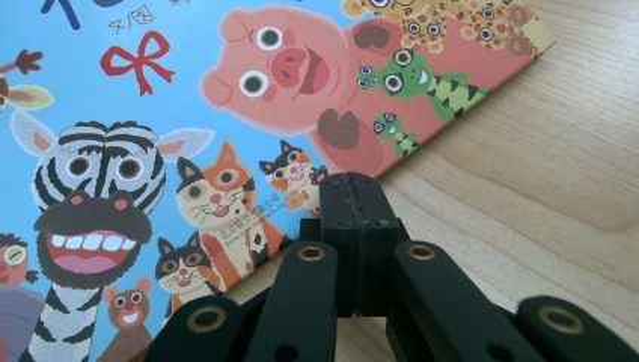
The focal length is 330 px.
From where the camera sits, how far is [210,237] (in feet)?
0.297

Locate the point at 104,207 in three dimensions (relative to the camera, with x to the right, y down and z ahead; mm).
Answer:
(-60, 7, 91)

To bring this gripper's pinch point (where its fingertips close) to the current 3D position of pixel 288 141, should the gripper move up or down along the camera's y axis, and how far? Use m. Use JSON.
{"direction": "up", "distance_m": 0.018}

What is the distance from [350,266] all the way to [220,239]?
0.039 m

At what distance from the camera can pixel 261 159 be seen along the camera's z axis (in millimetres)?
96

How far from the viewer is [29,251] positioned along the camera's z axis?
0.287ft

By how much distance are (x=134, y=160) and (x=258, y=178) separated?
0.120 feet

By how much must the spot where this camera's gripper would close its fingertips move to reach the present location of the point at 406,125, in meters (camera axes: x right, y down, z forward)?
(0.023, -0.026, 0.007)

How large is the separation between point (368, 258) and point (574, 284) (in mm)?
71

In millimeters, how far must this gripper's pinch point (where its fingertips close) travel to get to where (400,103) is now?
40

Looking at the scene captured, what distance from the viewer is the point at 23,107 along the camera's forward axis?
0.325 feet

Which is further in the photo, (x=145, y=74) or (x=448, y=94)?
(x=448, y=94)

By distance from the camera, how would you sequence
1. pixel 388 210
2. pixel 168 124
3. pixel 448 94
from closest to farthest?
pixel 388 210
pixel 168 124
pixel 448 94

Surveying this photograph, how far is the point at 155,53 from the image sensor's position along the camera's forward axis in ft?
0.344

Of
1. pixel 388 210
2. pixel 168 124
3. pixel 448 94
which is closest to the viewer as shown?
pixel 388 210

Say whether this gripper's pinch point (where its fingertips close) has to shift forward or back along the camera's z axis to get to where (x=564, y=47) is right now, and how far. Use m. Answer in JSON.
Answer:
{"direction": "forward", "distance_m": 0.023}

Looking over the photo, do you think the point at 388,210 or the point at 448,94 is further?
the point at 448,94

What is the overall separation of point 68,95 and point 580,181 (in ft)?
0.548

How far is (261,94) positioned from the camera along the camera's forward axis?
101mm

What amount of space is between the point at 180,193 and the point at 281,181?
29 mm

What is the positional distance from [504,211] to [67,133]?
0.456 ft

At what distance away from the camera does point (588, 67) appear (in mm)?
129

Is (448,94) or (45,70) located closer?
(45,70)

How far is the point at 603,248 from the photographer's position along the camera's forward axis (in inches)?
3.90

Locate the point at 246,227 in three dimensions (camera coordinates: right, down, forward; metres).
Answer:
(-0.020, 0.013, 0.092)

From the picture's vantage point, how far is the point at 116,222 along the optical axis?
9.0 centimetres

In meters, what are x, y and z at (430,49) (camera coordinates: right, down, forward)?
(0.040, -0.047, 0.117)
